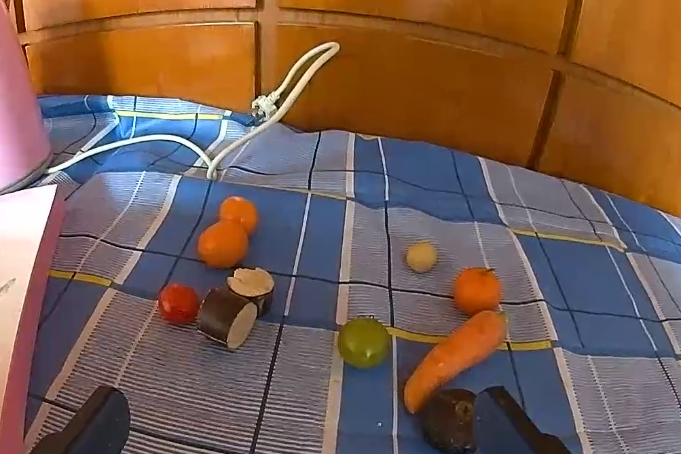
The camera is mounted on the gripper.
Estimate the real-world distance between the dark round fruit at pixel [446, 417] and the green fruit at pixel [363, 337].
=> approx. 72 mm
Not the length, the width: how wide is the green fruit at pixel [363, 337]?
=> approx. 33 mm
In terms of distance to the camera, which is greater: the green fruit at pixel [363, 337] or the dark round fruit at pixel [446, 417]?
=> the green fruit
